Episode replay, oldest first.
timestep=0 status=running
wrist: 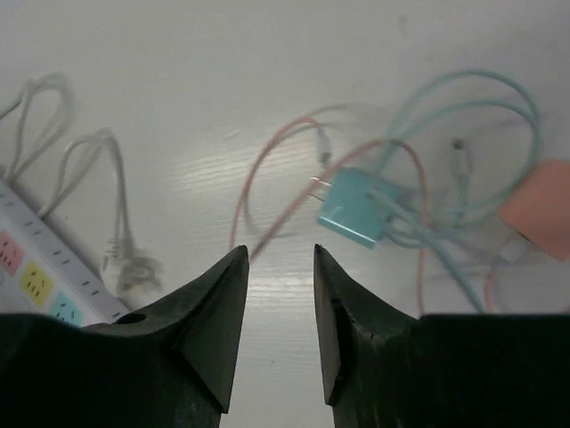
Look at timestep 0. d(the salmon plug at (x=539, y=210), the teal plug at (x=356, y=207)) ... 4 in.
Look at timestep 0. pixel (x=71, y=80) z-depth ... 13 in.
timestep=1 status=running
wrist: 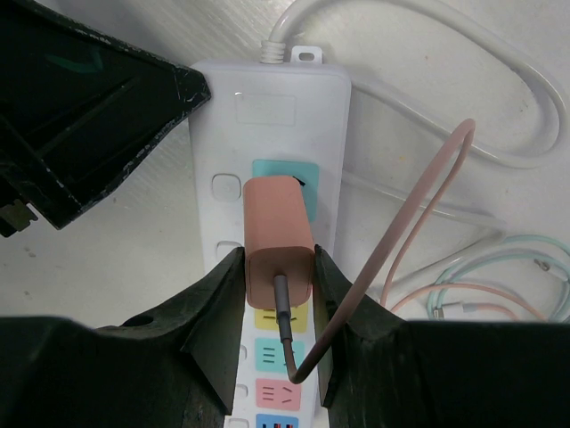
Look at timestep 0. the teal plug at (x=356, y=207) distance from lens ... 9 in.
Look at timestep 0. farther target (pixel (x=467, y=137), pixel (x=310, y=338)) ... Pixel (x=310, y=338).
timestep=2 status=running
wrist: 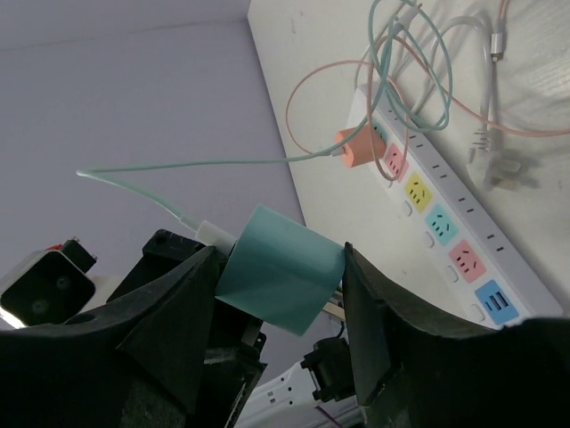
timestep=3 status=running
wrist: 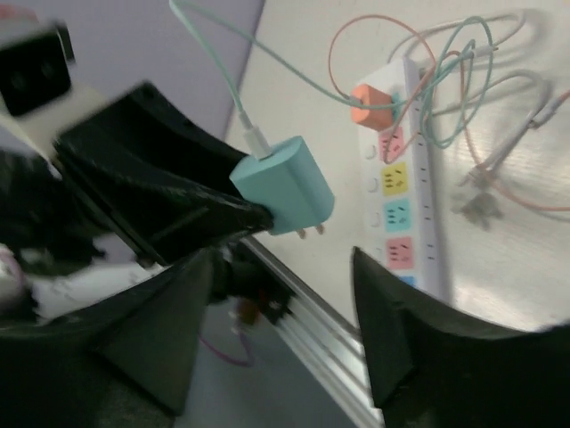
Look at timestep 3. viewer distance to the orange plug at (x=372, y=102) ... 15 in.
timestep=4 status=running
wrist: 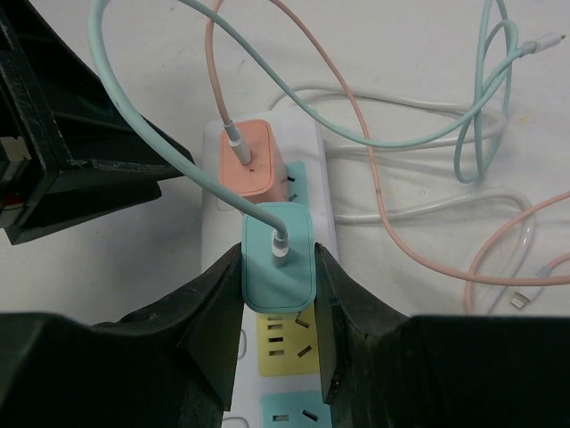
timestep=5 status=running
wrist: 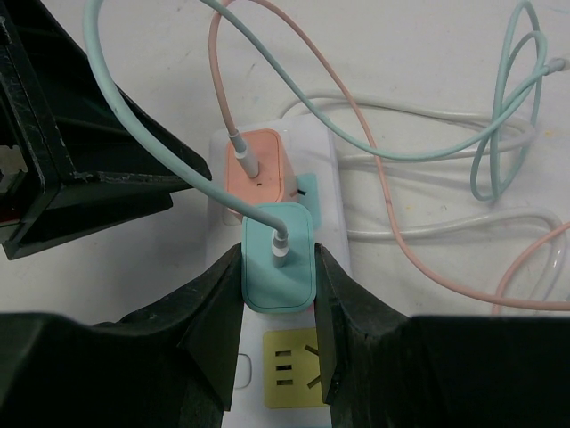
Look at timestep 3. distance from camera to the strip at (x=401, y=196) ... 15 in.
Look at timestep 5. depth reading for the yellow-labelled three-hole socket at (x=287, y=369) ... 6 in.
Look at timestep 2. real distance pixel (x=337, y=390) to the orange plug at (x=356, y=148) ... 14 in.
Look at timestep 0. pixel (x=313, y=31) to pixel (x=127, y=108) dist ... 7 in.
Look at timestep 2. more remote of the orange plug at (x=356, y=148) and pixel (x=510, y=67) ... The orange plug at (x=356, y=148).
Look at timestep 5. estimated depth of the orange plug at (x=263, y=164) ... 6 in.
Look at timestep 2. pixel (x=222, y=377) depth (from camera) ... 6 in.
